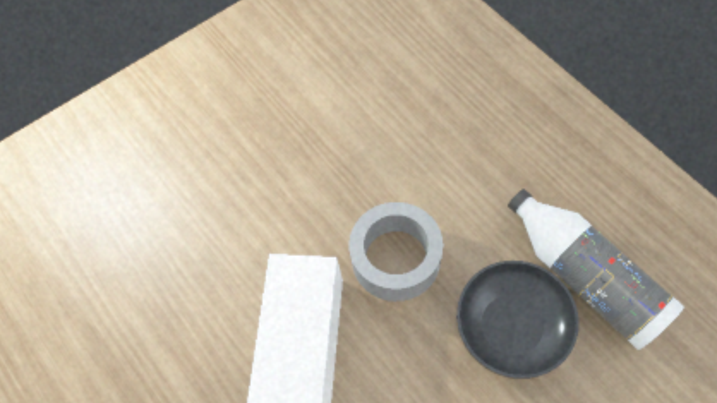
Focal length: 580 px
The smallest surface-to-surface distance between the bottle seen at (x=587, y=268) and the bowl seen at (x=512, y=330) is 0.006 m.
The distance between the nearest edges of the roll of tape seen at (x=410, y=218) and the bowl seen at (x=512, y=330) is 0.038 m.
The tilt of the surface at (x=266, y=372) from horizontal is 0 deg.
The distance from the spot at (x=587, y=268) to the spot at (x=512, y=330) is 0.113 m.
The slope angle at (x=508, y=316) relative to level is 0 deg.
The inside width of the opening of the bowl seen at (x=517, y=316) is 0.131 m.
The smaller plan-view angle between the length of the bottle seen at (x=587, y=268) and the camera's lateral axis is 49 deg.
